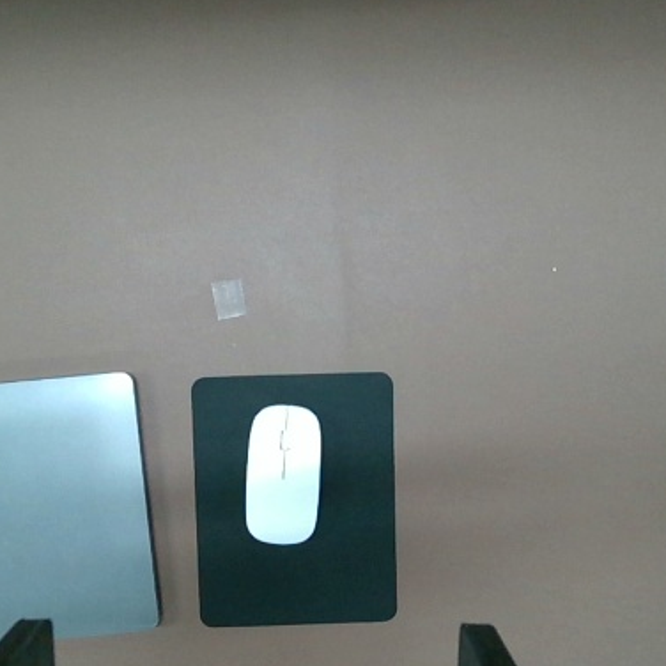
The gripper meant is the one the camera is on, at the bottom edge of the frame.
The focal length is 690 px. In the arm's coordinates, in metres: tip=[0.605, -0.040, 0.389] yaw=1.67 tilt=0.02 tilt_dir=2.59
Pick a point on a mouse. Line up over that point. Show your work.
Mouse: pixel (286, 443)
Spot straight below the gripper: (284, 422)
Error right in the picture ≈ 0.001 m
Error up in the picture ≈ -0.016 m
Picture right, in the arm's axes = (cos(yaw), sin(yaw)) = (cos(1.67), sin(1.67)) = (-0.099, 0.995)
Picture up, in the arm's axes = (-sin(yaw), cos(yaw)) = (-0.995, -0.099)
Move = error right × picture right + error up × picture up = 0.001 × (-0.099, 0.995) + (-0.016) × (-0.995, -0.099) = (0.016, 0.003) m
Goal = tip + move = (0.605, -0.040) + (0.016, 0.003) = (0.621, -0.037) m
Distance to move = √(0.016² + 0.003²) = 0.016 m
Lined up already (within 0.02 m)? 0.016 < 0.02, so yes
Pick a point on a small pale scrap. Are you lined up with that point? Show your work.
Small pale scrap: pixel (227, 291)
Spot straight below the gripper: (284, 422)
Error right in the picture ≈ -0.044 m
Error up in the picture ≈ 0.104 m
Picture right, in the arm's axes = (cos(yaw), sin(yaw)) = (cos(1.67), sin(1.67)) = (-0.099, 0.995)
Picture up, in the arm's axes = (-sin(yaw), cos(yaw)) = (-0.995, -0.099)
Move = error right × picture right + error up × picture up = -0.044 × (-0.099, 0.995) + 0.104 × (-0.995, -0.099) = (-0.099, -0.054) m
Goal = tip + move = (0.605, -0.040) + (-0.099, -0.054) = (0.506, -0.094) m
Distance to move = √((-0.099)² + (-0.054)²) = 0.113 m
Lined up (within 0.02 m)? 0.113 ≥ 0.02, so no
